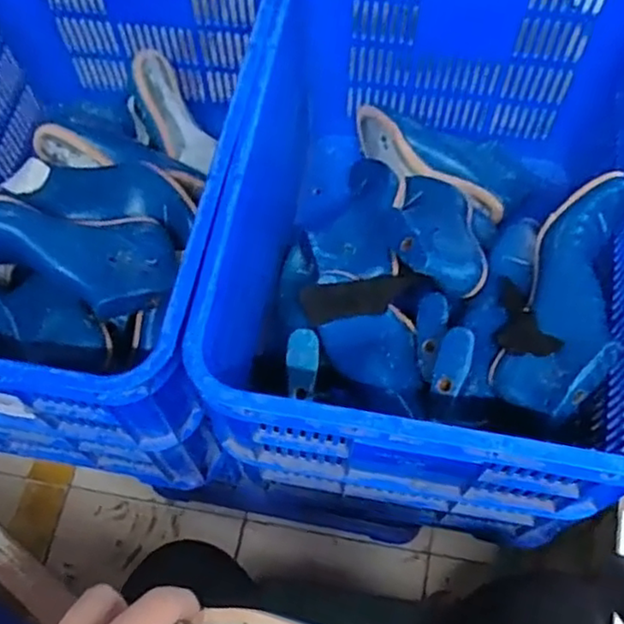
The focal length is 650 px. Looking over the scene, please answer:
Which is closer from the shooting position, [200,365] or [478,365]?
[200,365]

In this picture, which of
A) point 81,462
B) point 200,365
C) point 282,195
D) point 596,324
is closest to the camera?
point 200,365

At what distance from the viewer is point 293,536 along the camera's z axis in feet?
4.384

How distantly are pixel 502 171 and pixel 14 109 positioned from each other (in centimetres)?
69.8

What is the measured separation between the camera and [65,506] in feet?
4.681

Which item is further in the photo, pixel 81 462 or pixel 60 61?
pixel 60 61

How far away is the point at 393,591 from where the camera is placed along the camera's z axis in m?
1.309

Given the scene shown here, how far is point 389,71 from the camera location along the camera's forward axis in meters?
0.999

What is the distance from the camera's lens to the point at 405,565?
1327 millimetres

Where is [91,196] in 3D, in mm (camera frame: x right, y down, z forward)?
(-270, -132, 830)

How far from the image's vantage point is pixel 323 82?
1.004 metres

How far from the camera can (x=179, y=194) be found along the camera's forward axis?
0.840 metres

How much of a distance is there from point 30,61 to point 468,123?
2.087 feet

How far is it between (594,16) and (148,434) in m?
0.730

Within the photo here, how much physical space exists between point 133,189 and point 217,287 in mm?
313

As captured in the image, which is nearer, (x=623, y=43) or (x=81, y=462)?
(x=81, y=462)

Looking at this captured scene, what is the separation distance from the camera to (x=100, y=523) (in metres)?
1.395

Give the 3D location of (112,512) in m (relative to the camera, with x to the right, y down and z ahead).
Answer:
(-0.453, 0.454, 1.400)

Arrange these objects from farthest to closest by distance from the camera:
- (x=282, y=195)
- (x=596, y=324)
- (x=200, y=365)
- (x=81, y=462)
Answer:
(x=282, y=195) → (x=81, y=462) → (x=596, y=324) → (x=200, y=365)

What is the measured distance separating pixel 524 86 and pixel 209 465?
26.36 inches

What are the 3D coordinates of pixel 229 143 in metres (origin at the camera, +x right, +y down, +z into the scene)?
(-0.079, -0.150, 0.656)

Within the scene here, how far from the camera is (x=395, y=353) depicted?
2.477 feet
